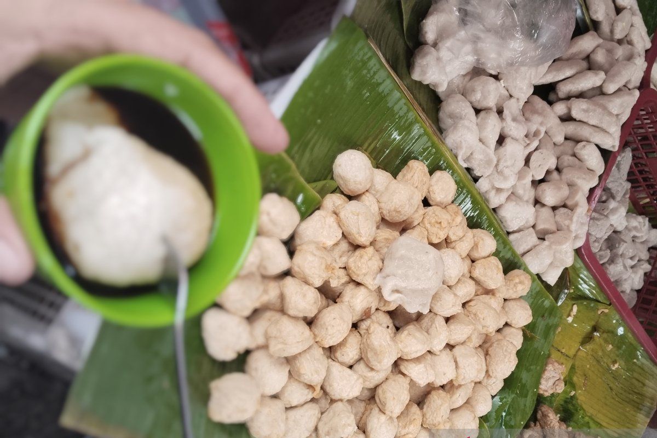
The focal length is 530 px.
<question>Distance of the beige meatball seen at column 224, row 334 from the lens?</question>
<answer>About 305 millimetres.</answer>
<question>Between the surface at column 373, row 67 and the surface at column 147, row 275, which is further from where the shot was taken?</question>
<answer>The surface at column 373, row 67.</answer>
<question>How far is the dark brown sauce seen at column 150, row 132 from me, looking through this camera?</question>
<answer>About 239 millimetres.</answer>
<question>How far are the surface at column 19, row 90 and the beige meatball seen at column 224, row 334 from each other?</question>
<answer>About 163 millimetres.</answer>
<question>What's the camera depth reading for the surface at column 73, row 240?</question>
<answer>About 219 millimetres.</answer>
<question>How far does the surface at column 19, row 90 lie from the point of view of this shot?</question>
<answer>About 217 millimetres.</answer>
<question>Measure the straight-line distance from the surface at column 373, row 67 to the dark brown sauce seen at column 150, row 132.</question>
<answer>About 233 millimetres.</answer>
